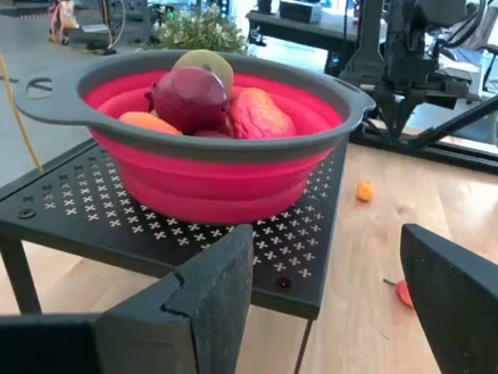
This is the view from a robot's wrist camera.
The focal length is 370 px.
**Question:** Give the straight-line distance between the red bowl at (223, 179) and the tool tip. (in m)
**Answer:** 0.106

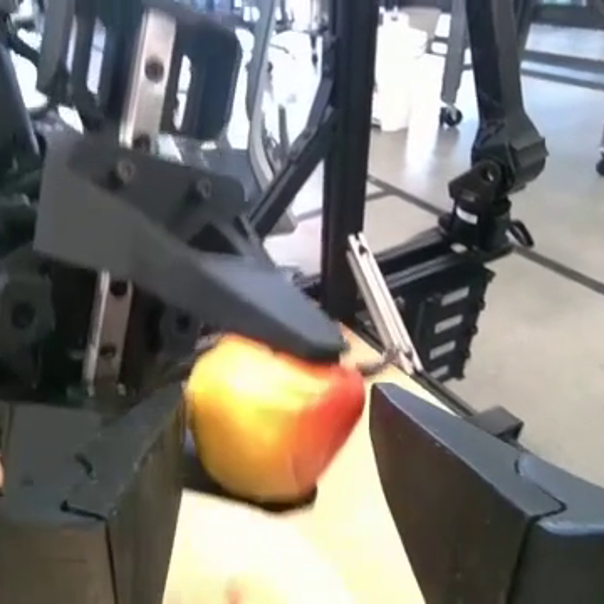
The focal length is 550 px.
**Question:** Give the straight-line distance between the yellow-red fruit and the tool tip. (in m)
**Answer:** 0.021

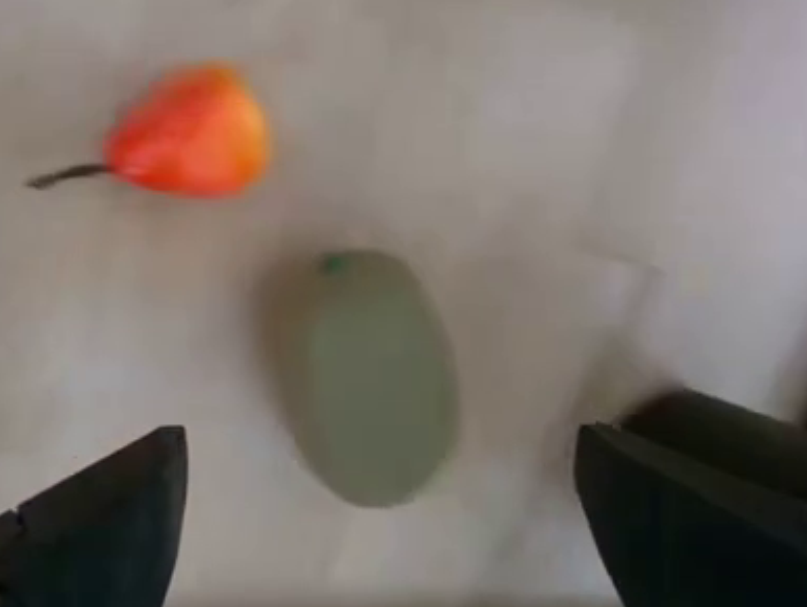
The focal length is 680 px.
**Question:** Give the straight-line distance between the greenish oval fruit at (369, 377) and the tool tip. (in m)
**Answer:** 0.059

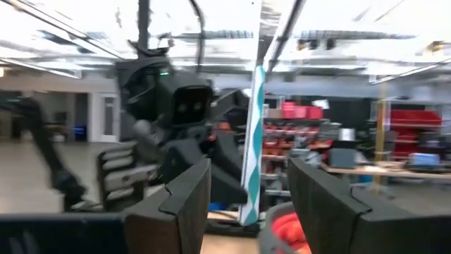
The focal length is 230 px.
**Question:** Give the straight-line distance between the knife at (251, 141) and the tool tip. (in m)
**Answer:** 0.068

